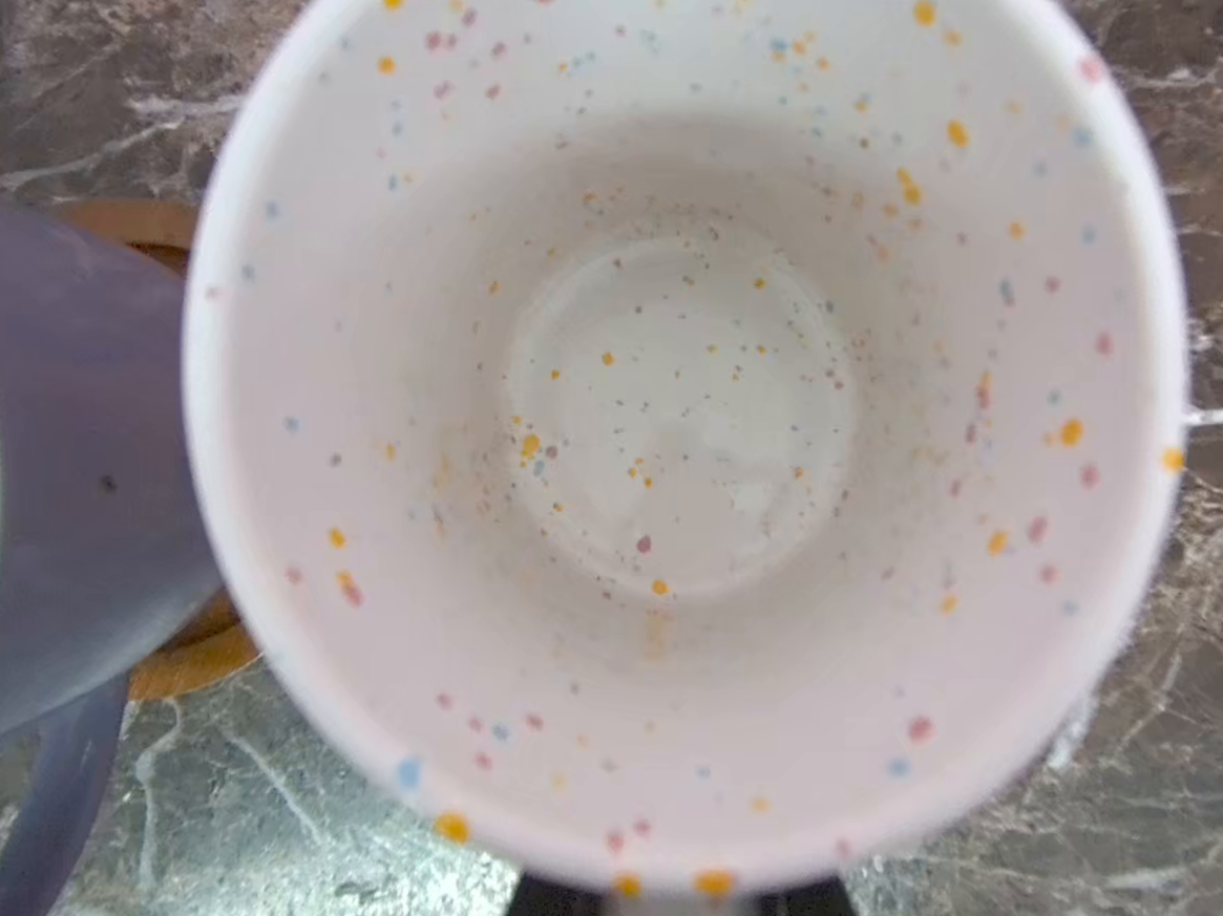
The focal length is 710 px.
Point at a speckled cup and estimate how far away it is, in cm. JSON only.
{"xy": [688, 354], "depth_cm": 13.9}
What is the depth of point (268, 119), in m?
0.065
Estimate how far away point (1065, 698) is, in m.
0.061
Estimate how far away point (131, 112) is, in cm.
17.7
